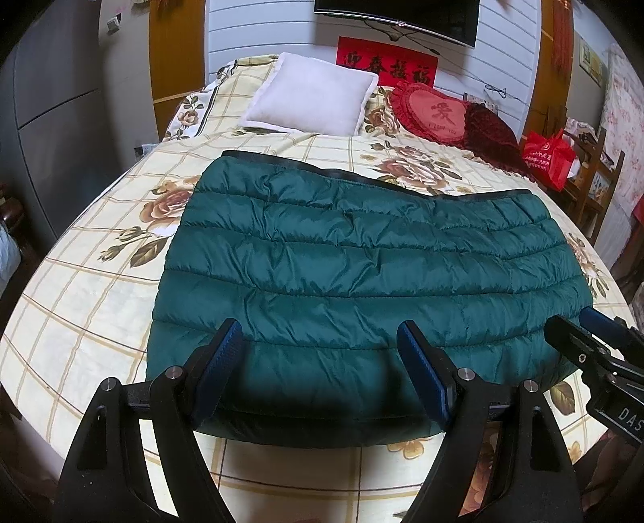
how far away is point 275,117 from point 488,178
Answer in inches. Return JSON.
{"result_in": 27.8}
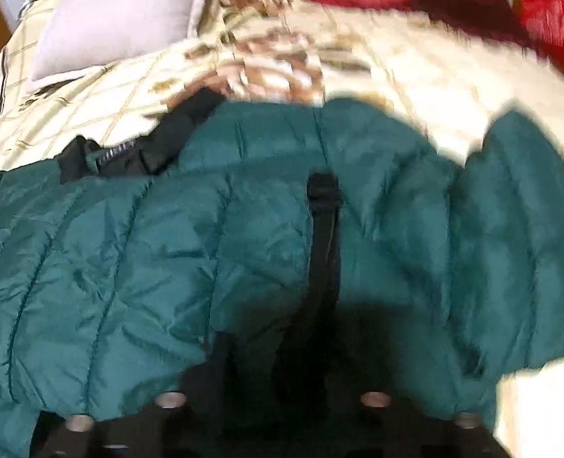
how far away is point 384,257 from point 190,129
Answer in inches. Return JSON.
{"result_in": 6.7}
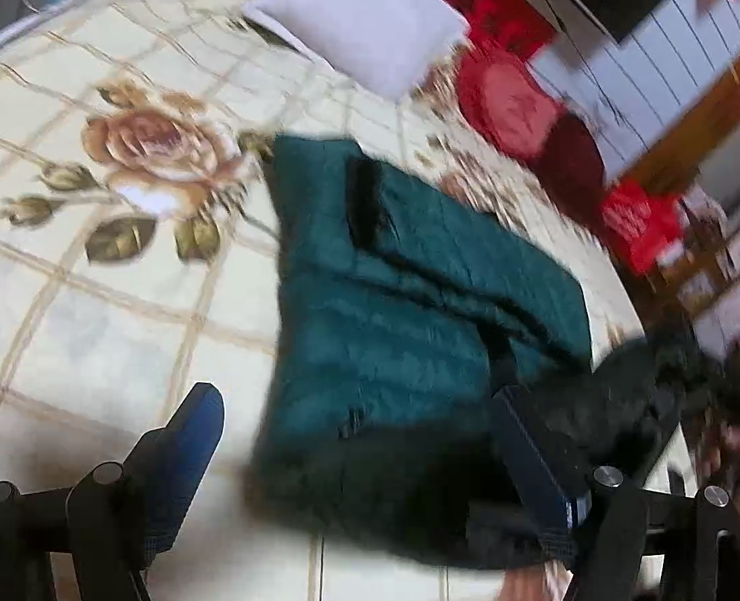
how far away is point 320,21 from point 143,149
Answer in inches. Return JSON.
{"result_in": 20.7}
